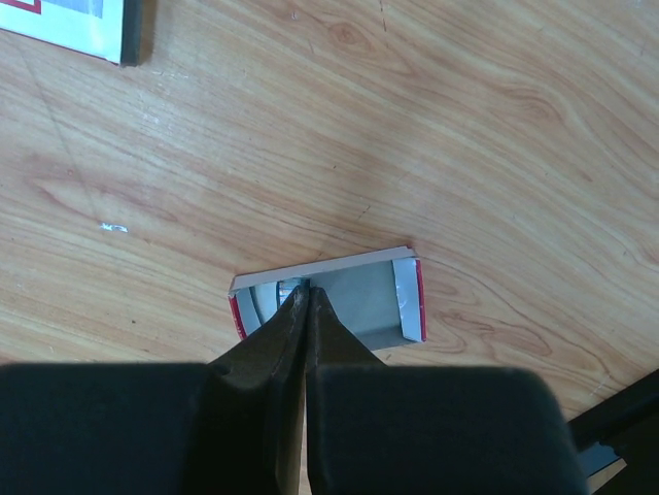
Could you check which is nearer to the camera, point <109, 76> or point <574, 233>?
Point <109, 76>
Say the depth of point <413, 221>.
Approx. 14.1 centimeters
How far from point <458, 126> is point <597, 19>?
Approx. 4.7 centimeters
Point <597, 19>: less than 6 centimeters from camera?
No
